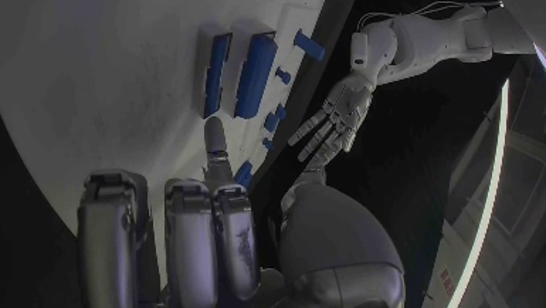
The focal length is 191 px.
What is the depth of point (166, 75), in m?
0.122
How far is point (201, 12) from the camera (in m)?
0.117
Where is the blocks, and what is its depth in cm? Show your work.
Location: (255, 73)
Endpoints: (241, 71), (267, 78)
Span in pixels = √((267 - 241)² + (78 - 71)²) = 27 px
True span ≈ 2.4 cm
Distance from the camera = focal length · true span / span in pixels = 191 · 2.4 / 27 = 17.0 cm
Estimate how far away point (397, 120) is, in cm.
71.8
